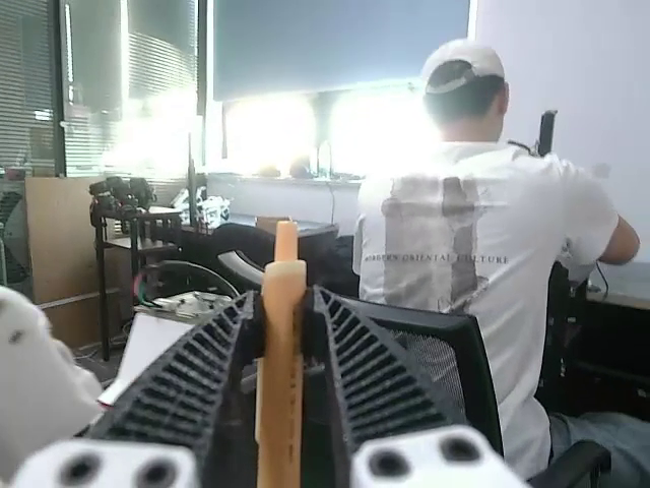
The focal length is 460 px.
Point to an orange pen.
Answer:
(282, 386)

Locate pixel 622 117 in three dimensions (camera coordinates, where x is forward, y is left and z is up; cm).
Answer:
(176.8, -116.1, 46.0)

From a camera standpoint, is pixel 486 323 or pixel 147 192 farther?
pixel 147 192

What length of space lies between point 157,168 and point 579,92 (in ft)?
7.69

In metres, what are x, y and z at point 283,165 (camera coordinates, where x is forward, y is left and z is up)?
(2.794, 0.212, 0.440)

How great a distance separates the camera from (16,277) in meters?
2.31

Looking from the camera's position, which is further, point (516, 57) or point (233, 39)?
point (233, 39)

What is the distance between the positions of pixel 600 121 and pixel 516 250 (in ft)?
4.95

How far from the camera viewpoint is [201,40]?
3.06m

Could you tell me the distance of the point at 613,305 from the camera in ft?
3.66

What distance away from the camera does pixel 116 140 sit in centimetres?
279.0

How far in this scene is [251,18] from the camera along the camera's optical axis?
2888 millimetres

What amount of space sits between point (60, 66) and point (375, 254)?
2571 mm

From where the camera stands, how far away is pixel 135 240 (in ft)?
6.91

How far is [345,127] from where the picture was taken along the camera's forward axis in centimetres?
258.1

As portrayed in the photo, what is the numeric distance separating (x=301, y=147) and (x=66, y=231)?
51.83 inches

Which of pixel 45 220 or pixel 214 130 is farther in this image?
pixel 214 130

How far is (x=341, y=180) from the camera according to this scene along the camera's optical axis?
2.54 metres
